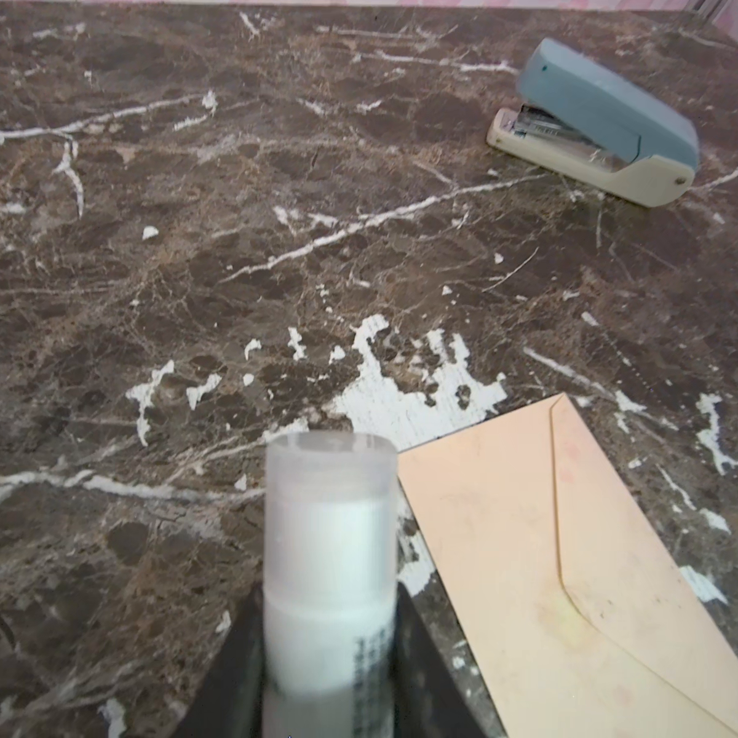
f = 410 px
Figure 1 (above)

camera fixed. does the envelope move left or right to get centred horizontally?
left
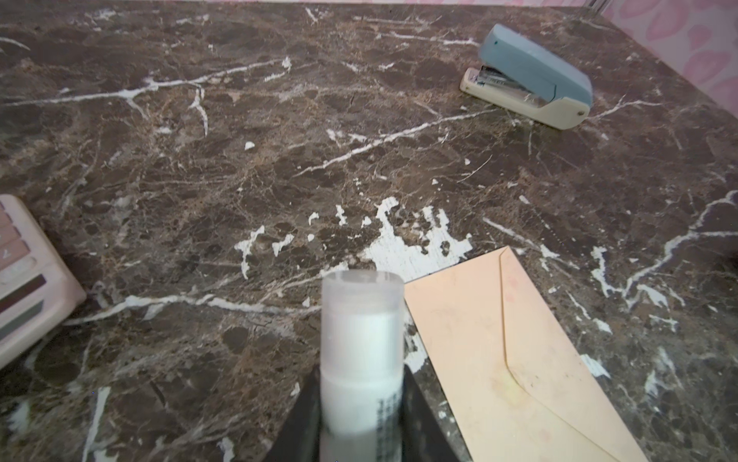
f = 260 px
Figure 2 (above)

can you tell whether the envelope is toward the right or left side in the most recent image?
right
